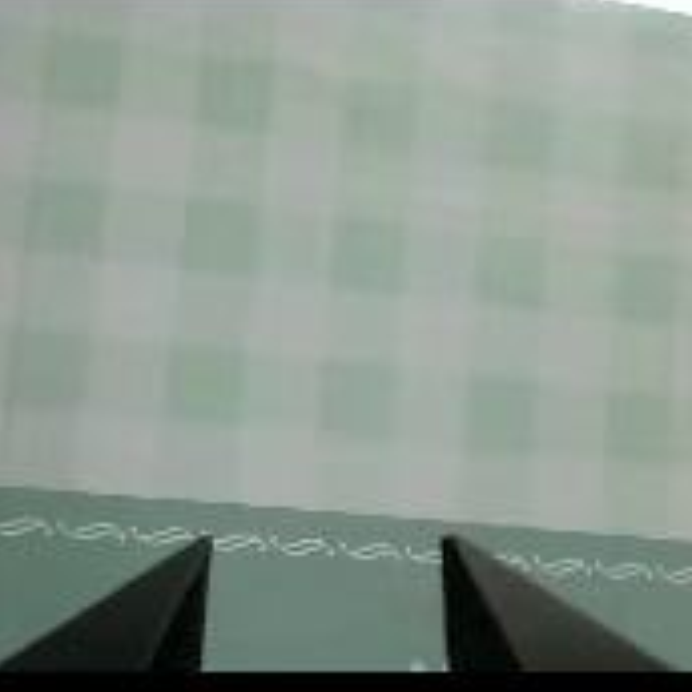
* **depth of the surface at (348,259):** 50.5 cm
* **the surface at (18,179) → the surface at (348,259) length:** 17.7 cm
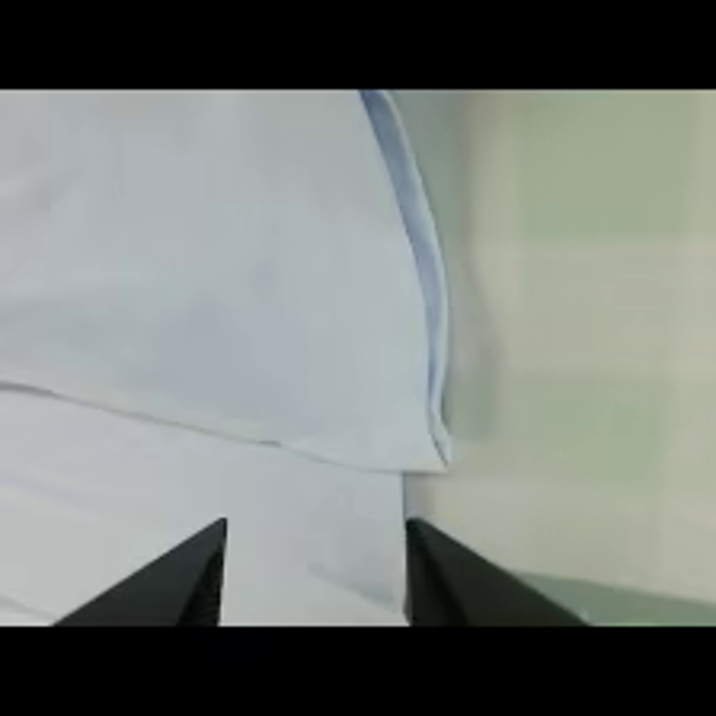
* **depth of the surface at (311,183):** 21.7 cm
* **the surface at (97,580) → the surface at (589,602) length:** 26.4 cm
